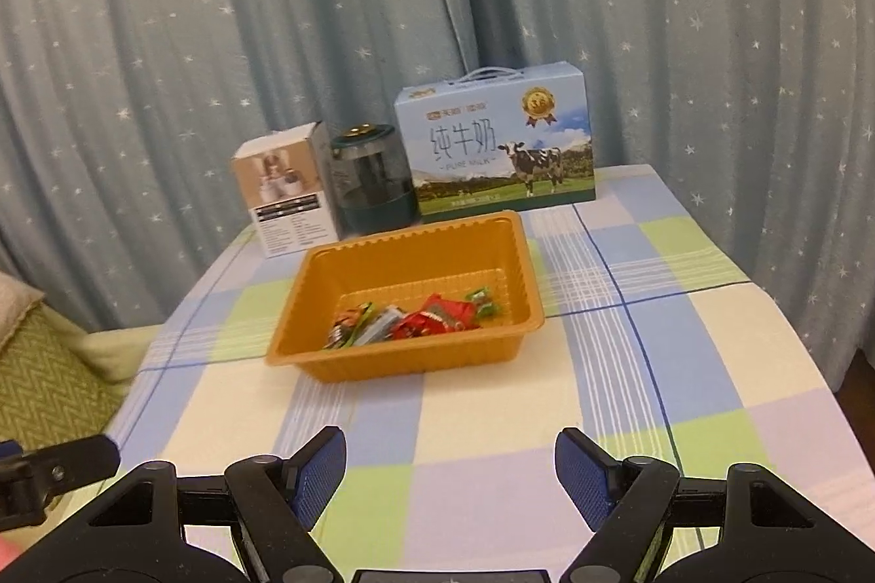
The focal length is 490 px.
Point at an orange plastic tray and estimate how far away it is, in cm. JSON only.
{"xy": [453, 258], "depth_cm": 59.9}
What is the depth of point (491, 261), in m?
0.598
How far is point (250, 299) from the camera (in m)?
0.684
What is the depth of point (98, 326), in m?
1.202
